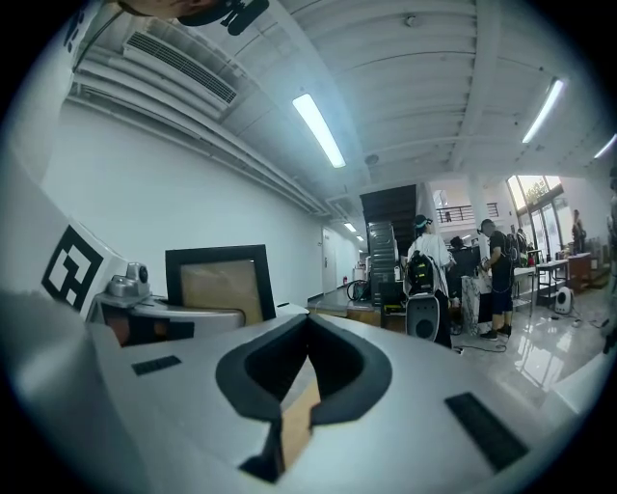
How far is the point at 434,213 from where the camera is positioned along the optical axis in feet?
6.896

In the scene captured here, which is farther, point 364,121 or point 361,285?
point 361,285

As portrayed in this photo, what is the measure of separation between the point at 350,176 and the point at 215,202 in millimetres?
2343

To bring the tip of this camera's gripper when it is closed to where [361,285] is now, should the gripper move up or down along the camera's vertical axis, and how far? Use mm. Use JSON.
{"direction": "down", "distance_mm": 888}

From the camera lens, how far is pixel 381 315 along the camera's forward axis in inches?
75.52

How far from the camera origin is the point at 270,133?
1611 millimetres

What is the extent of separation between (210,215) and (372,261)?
2706 millimetres

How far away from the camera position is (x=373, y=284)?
8.339 ft

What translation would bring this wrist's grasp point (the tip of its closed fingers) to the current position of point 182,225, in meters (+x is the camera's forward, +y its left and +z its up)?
(1.085, 1.252, 0.246)

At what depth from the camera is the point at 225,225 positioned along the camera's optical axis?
5.372ft

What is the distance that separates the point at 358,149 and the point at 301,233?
6.540 feet

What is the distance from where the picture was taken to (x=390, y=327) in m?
2.001

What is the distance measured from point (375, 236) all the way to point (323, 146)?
75.43 inches

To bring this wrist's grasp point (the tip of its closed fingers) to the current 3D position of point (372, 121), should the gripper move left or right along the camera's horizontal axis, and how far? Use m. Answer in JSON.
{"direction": "right", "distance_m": 0.814}

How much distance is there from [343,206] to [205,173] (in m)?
3.110

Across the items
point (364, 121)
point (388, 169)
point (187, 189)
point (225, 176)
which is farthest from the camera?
point (388, 169)

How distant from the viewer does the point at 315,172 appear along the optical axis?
2.490 metres

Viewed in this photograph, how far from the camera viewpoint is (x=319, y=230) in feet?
13.278

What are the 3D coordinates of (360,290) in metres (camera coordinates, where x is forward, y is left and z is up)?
(3.110, -1.200, -1.062)

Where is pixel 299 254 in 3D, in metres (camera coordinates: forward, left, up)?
(3.024, 0.170, -0.208)

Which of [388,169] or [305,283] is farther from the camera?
[305,283]

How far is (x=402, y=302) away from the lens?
2251 millimetres

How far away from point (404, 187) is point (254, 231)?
119.27 inches

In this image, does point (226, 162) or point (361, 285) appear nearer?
point (226, 162)

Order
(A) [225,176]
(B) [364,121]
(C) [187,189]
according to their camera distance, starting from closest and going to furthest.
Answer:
1. (C) [187,189]
2. (B) [364,121]
3. (A) [225,176]

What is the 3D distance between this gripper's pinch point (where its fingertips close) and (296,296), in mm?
2846

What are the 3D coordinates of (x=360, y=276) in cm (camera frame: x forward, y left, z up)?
(624.3, -237.7, -145.0)
